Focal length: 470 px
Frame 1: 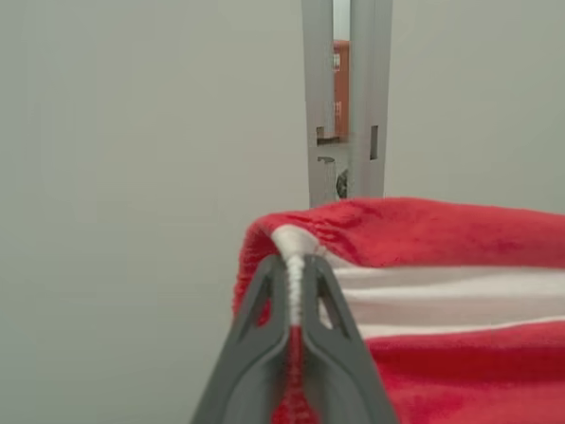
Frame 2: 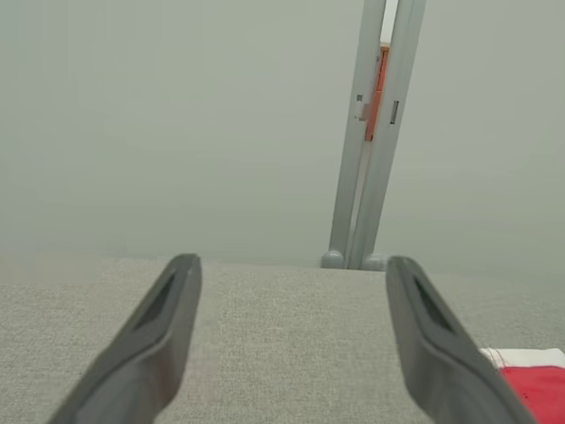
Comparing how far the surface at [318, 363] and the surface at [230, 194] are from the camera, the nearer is the surface at [318, 363].
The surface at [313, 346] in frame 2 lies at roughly 0.343 metres from the camera.
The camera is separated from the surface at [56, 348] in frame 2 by 0.318 metres.
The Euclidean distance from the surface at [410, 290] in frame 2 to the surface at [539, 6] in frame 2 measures 0.754 metres.
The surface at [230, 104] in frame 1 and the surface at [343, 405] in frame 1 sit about 0.414 metres from each other.
